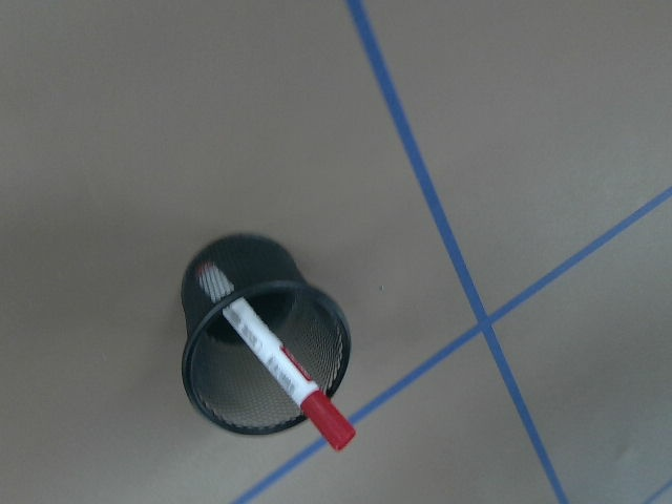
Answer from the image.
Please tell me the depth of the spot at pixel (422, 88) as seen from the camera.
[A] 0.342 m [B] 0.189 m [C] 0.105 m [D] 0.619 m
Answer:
A
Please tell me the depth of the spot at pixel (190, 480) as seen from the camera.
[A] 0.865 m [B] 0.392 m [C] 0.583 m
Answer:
B
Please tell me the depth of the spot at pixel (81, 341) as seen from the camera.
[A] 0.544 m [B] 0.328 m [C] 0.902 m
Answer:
B
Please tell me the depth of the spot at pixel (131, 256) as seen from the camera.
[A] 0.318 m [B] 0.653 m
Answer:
A
